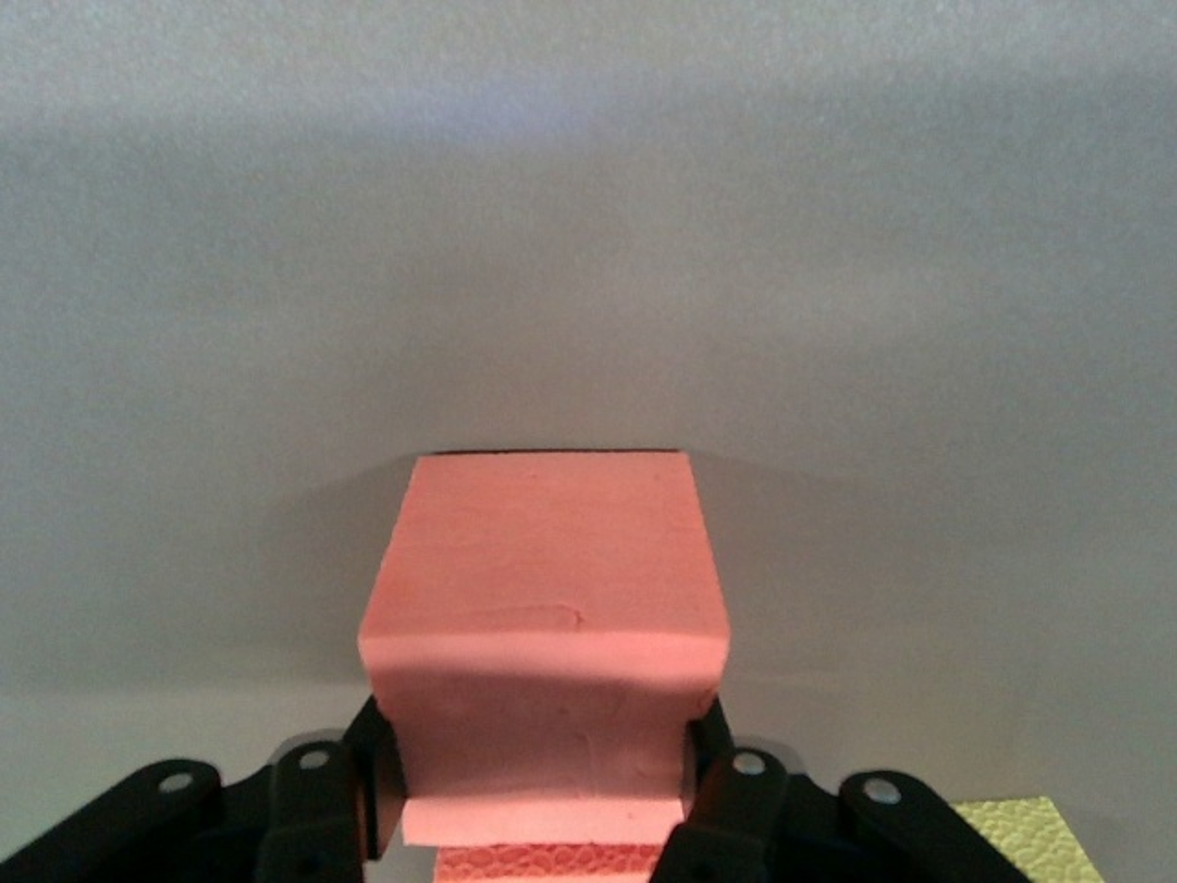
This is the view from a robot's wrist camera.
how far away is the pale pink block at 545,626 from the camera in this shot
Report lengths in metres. Roughly 0.122 metres from the viewpoint.
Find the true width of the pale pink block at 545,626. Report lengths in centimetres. About 6.2 centimetres.
